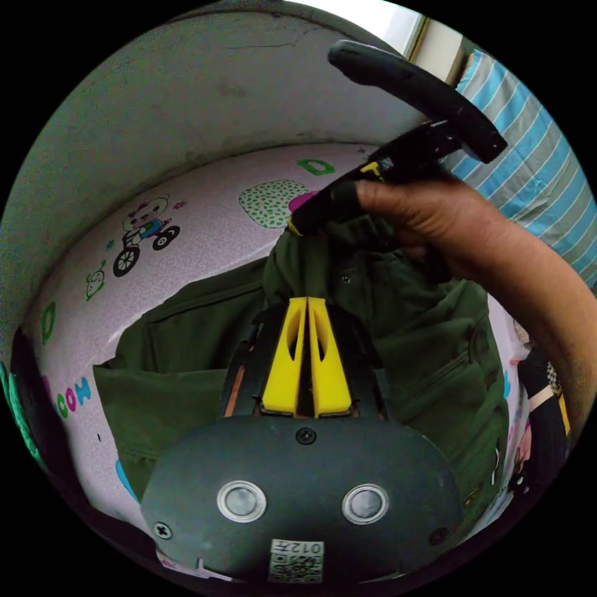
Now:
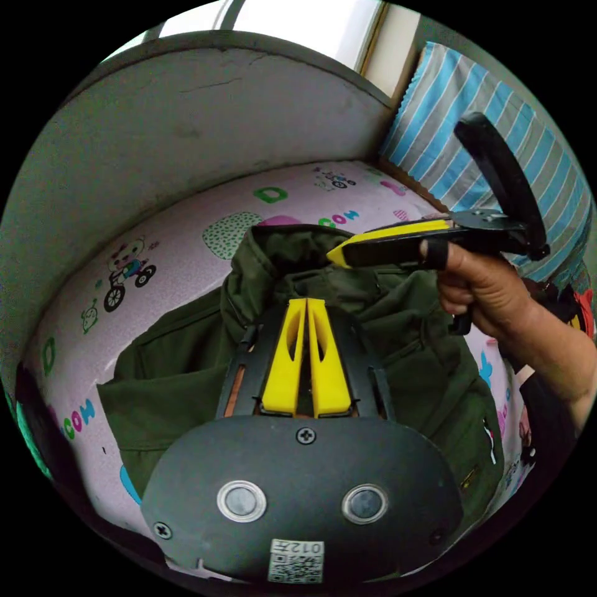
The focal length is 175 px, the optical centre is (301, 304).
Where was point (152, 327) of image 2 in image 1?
[170, 299]
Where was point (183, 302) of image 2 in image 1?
[211, 272]
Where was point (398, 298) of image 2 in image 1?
[453, 304]
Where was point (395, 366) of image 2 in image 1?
[449, 377]
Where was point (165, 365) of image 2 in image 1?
[183, 351]
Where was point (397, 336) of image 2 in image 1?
[453, 344]
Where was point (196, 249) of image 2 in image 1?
[230, 213]
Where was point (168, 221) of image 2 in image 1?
[198, 181]
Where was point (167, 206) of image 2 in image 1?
[198, 167]
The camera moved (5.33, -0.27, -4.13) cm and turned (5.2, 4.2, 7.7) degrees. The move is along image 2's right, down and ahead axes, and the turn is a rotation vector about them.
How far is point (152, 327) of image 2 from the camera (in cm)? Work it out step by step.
Same point in image 1: (170, 299)
Lens distortion: too large to triangulate
Depth by eye ≈ 19.3 cm
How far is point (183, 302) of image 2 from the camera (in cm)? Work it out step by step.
Same point in image 1: (211, 272)
Lens distortion: too large to triangulate
Depth by eye ≈ 24.6 cm
